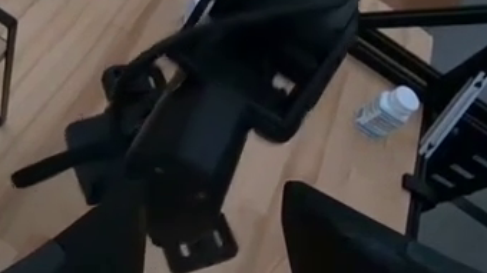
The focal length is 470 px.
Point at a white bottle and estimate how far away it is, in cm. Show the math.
Location: (383, 115)
Endpoints: (361, 131), (415, 93)
Apparent size = sqrt((415 - 361)^2 + (131 - 93)^2) = 66 px
Actual size ≈ 9.2 cm
Distance = focal length * actual size / apparent size = 470 * 9.2 / 66 = 65.5 cm
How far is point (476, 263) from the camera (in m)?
1.915
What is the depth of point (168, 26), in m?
0.661
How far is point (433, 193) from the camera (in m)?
0.692
